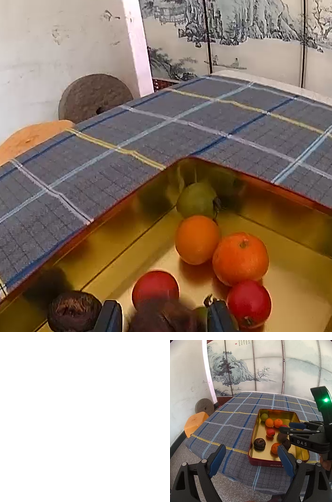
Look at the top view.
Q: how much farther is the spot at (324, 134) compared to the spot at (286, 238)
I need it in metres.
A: 0.159
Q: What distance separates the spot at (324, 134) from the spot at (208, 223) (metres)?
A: 0.282
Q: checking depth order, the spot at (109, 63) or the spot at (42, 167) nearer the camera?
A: spot at (42, 167)
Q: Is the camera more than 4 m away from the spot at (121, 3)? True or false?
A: false
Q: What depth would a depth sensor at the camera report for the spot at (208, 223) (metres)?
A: 0.213
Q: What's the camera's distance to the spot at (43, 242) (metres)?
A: 0.261
